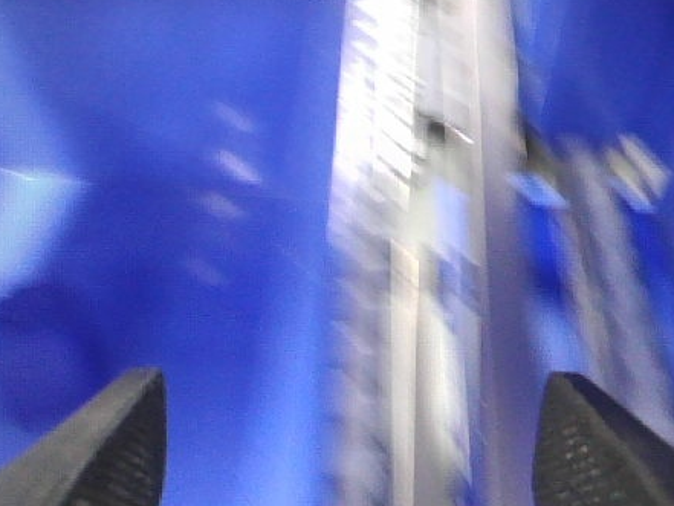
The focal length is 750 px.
Q1. Find the depth of point <586, 253>. A rough figure will do.
A1. 558 mm

Q2. Find the depth of the pale roller rail at <381, 199>. A rough figure will do.
A2. 539 mm

Q3. Find the depth of point <93, 120>. A rough figure will do.
A3. 547 mm

Q4. Find the depth of point <580, 42>. A rough figure will do.
A4. 548 mm

